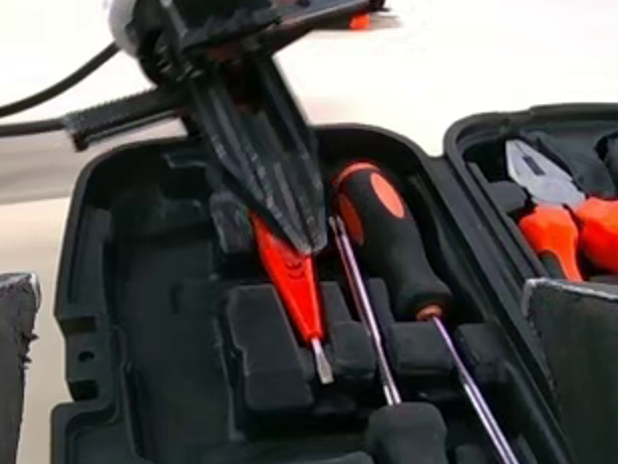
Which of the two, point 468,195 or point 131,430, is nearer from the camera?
point 131,430

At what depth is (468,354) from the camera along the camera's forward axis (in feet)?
0.811

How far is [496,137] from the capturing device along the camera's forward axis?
0.344 metres

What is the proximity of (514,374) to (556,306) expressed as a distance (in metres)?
0.148

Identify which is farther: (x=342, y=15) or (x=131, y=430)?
(x=342, y=15)

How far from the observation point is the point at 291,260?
0.265 metres

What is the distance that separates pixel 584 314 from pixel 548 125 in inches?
10.94

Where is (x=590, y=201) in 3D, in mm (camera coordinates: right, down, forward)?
(104, -11, 305)

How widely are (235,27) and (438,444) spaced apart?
13.9 centimetres

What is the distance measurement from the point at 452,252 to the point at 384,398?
0.070 m

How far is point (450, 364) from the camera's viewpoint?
0.241 m

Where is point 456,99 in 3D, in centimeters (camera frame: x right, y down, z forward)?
(7.6, -6.9, 42.5)

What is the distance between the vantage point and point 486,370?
24.3 centimetres

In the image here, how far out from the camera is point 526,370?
0.790ft

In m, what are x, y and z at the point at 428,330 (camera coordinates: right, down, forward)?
(0.037, 0.030, 0.251)

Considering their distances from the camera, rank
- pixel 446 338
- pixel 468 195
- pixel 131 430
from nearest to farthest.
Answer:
pixel 131 430 → pixel 446 338 → pixel 468 195

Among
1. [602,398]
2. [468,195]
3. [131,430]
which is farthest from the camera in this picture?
[468,195]

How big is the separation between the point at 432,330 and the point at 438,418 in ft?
0.123

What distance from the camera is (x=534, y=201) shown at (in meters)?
0.310

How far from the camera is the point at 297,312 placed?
0.827 feet

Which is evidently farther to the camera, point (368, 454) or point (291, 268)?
point (291, 268)

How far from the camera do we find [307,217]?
0.870 feet

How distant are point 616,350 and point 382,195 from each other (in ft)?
0.708
